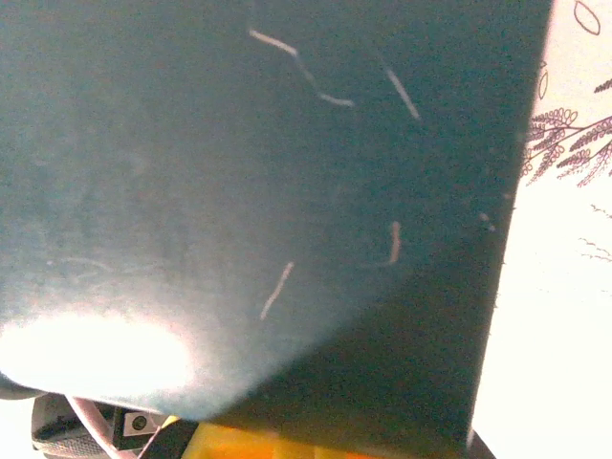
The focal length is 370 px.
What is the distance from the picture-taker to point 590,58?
4.00 inches

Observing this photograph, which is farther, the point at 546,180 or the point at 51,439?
the point at 51,439

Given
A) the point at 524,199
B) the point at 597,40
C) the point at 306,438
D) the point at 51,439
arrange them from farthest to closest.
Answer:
1. the point at 51,439
2. the point at 524,199
3. the point at 597,40
4. the point at 306,438

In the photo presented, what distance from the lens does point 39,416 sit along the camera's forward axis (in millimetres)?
208

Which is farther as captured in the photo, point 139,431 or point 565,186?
point 139,431

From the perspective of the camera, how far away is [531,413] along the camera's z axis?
0.428 feet

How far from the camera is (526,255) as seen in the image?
5.05 inches

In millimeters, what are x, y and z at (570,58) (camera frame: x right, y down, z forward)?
(76, -49, 107)

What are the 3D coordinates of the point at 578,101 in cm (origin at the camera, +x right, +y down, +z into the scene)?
(7.7, -3.7, 10.6)

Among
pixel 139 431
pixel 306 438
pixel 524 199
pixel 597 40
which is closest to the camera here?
pixel 306 438

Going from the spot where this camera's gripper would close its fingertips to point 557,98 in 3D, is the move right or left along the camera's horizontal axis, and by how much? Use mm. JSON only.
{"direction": "right", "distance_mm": 74}

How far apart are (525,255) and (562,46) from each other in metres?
0.066

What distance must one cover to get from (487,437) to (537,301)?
70mm

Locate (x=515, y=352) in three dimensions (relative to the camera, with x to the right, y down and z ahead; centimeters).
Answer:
(7.6, 4.5, 13.6)

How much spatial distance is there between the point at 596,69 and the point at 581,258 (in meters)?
0.053

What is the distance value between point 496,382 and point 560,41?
122mm

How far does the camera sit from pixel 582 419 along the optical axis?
0.111 m

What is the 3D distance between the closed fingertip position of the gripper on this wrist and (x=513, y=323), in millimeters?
86

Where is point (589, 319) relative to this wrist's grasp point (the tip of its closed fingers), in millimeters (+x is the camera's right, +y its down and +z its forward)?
(80, -9, 14)

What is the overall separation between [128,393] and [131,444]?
0.127 meters

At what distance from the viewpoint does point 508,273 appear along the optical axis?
0.137 m

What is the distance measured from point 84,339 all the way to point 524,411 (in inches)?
5.67

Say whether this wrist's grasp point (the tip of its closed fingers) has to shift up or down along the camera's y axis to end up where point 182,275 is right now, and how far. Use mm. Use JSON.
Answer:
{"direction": "up", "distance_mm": 29}

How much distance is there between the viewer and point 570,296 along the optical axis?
0.112 meters

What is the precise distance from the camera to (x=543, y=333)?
0.123 m

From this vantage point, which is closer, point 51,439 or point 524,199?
point 524,199

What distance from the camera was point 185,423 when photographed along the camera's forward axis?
2.32 inches
